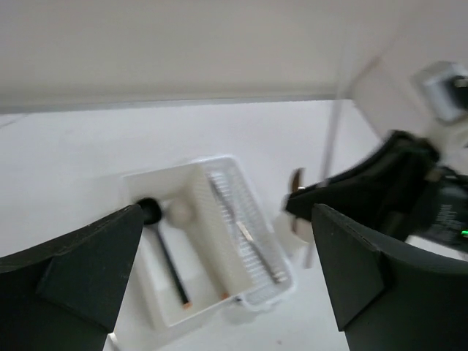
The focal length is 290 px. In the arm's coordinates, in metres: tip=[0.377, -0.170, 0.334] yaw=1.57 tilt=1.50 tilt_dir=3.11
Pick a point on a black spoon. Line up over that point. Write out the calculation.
Black spoon: pixel (153, 213)
Spot straight below the gripper: (160, 302)
Gap right in the image: about -0.022 m
Gap up in the image: about 0.140 m
Image right, in the arm's axes = (cos(yaw), sin(yaw)) = (cos(1.57), sin(1.57)) = (0.001, 1.000)
Image up, in the arm's axes = (-sin(yaw), cos(yaw)) = (-1.000, 0.001)
Move = gap right * image right + gap up * image up = -0.022 * (0.001, 1.000) + 0.140 * (-1.000, 0.001) = (-0.140, -0.022) m
Target = tip + move = (0.377, -0.170) + (-0.140, -0.022) = (0.237, -0.192) m
Length of the move = sqrt((-0.140)^2 + (-0.022)^2) = 0.142 m
Lined up already (within 0.02 m)? 0.142 >= 0.02, so no
